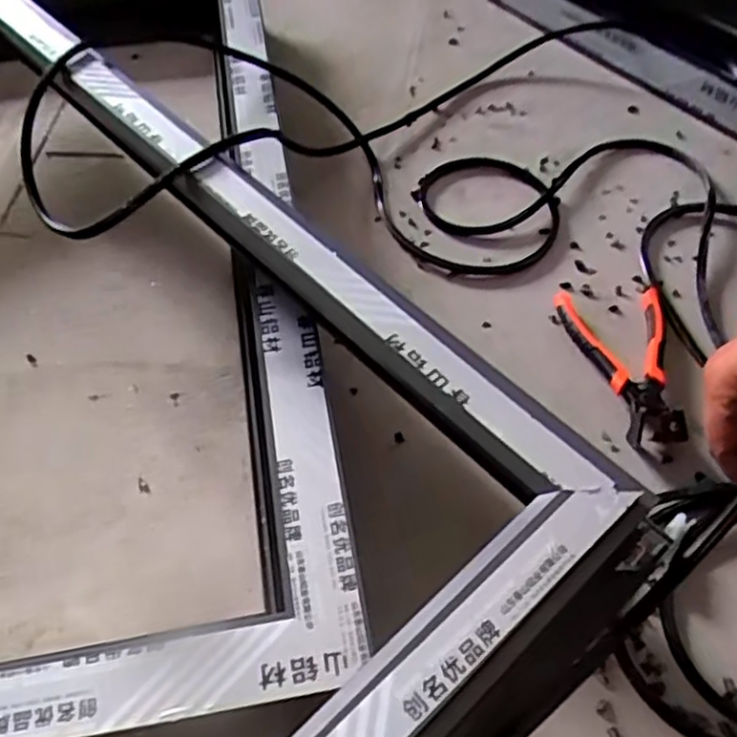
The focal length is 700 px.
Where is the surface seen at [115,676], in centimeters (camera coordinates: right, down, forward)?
(-14.9, 18.1, 41.1)

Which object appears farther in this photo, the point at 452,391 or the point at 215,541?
the point at 215,541

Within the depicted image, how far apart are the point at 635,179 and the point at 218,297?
0.460 meters

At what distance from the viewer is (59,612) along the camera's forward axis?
515mm

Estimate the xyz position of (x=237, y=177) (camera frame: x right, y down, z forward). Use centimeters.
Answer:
(-10.1, -14.7, 53.5)

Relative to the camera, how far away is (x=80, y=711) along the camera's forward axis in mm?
403

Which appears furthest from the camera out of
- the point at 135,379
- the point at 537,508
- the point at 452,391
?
the point at 135,379

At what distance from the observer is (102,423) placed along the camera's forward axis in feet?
1.986

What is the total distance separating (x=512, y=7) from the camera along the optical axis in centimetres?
91.7

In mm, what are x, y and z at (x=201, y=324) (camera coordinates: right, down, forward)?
(-155, -41, 651)

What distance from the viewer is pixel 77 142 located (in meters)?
0.792

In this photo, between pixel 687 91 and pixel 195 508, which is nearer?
pixel 195 508

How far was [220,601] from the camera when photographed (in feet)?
1.682

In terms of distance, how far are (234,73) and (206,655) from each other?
1.964 ft

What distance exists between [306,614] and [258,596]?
98 mm

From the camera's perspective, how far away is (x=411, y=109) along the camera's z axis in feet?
2.778

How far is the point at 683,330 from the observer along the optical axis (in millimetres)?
629

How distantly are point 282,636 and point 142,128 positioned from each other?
0.412 metres

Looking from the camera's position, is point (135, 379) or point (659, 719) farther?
point (135, 379)

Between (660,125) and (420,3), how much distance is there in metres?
0.372

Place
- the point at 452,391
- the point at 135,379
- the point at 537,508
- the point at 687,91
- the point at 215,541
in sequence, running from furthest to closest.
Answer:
1. the point at 687,91
2. the point at 135,379
3. the point at 215,541
4. the point at 452,391
5. the point at 537,508

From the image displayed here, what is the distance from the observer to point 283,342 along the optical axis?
548 millimetres

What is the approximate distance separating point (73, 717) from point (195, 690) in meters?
0.070
